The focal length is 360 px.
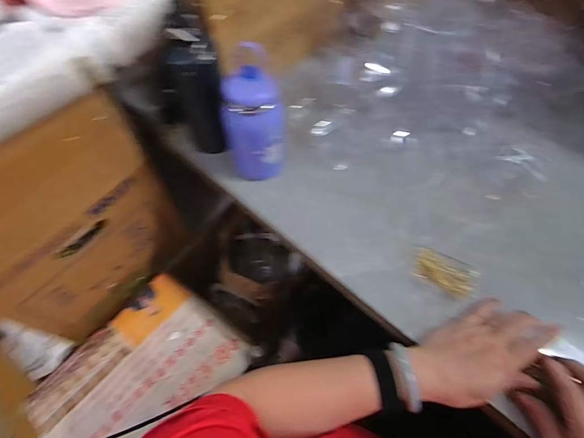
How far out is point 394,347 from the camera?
388mm

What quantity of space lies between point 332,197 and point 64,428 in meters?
0.621

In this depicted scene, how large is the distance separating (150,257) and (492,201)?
2.126 feet

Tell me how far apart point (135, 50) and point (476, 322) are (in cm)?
48.8

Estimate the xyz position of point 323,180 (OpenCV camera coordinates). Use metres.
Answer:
(0.046, -0.057, 0.534)

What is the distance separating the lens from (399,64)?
1.907 feet

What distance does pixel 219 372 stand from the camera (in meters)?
0.657

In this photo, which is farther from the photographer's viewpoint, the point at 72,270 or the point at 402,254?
the point at 72,270

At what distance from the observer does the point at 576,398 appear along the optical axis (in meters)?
0.353

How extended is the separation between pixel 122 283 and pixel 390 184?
572 mm

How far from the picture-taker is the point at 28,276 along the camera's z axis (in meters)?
0.537

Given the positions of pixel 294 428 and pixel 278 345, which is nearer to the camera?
pixel 294 428

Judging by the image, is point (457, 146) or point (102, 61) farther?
point (457, 146)

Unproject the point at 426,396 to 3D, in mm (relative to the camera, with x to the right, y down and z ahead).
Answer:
(141, 186, 378)

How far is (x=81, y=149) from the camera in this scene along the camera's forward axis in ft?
1.583

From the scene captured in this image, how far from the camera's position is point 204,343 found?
0.695 metres

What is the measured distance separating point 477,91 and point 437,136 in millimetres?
82

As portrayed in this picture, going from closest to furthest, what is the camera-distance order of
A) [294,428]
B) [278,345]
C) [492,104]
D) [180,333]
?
1. [294,428]
2. [492,104]
3. [180,333]
4. [278,345]

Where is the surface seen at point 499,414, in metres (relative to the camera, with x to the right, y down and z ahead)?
(0.227, 0.213, 0.394)

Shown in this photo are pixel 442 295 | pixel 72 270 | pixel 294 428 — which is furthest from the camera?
pixel 72 270

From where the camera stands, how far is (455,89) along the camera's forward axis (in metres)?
0.539

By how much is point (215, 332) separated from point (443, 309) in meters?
0.437

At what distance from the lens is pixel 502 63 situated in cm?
49.7
